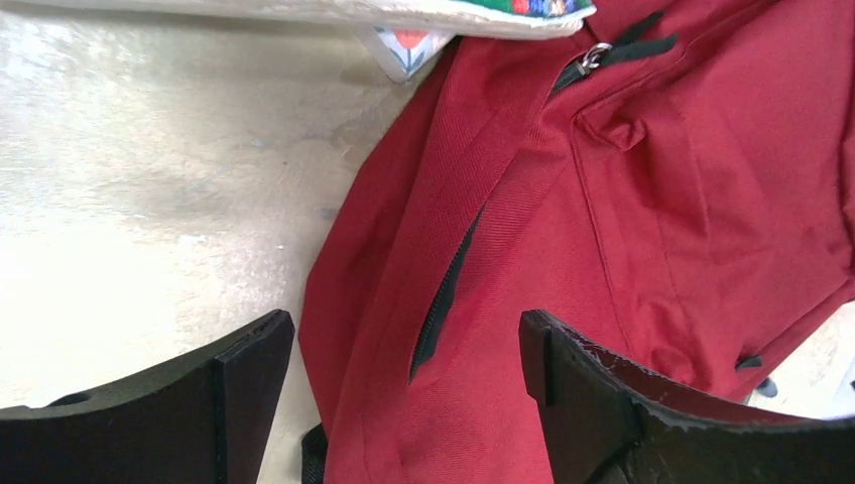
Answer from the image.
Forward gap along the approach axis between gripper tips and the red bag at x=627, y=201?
approx. 112 millimeters

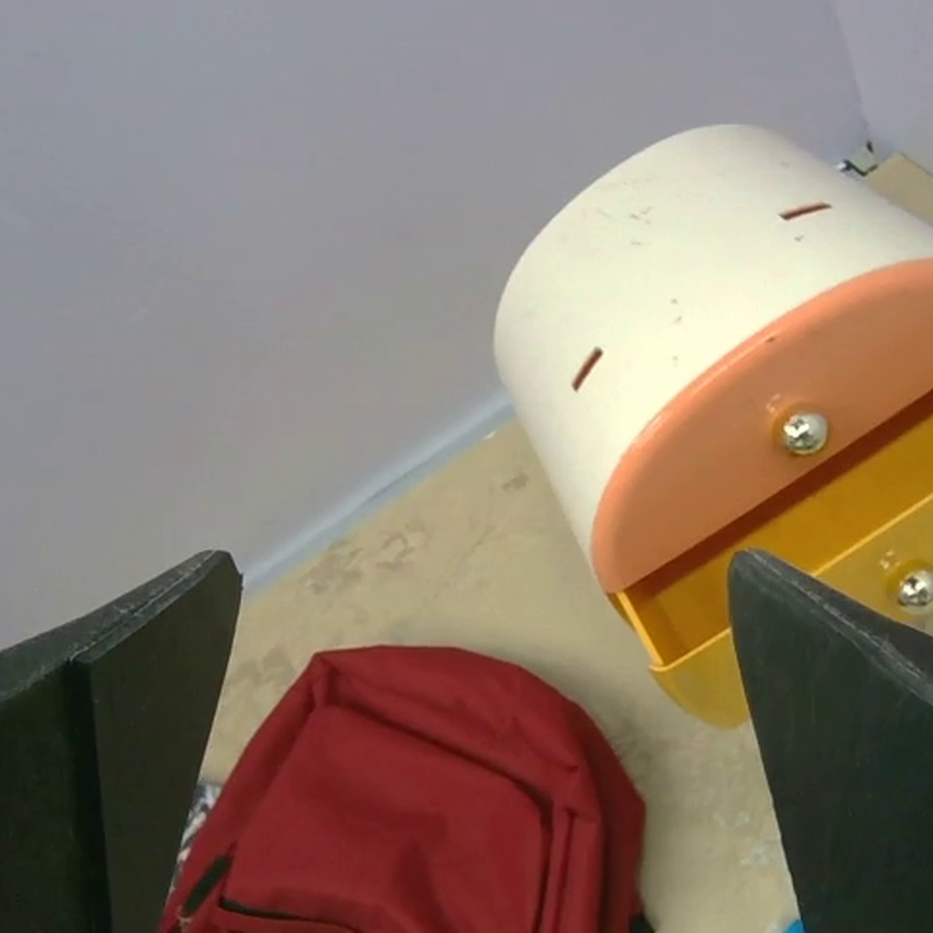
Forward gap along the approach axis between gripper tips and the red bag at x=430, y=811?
approx. 91 millimeters

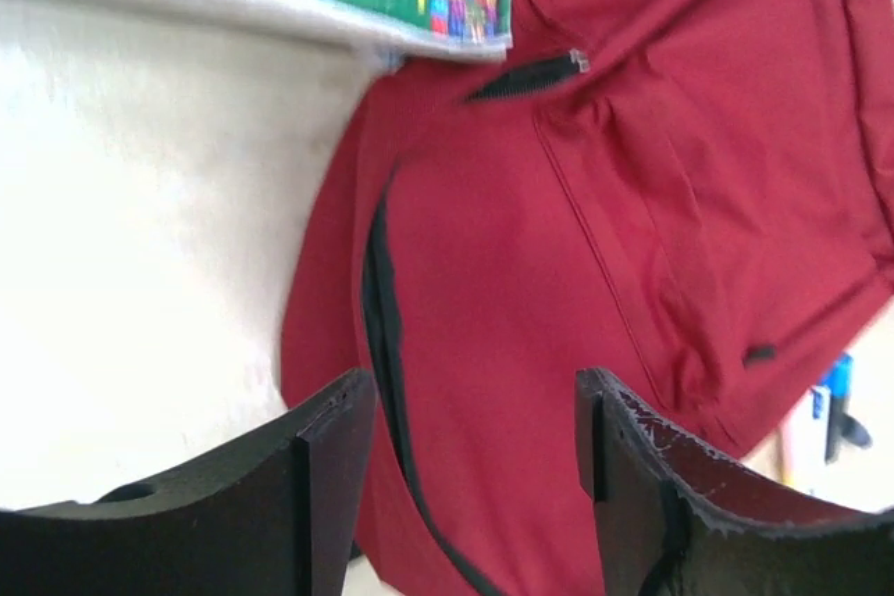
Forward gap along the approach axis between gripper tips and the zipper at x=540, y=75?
approx. 159 millimeters

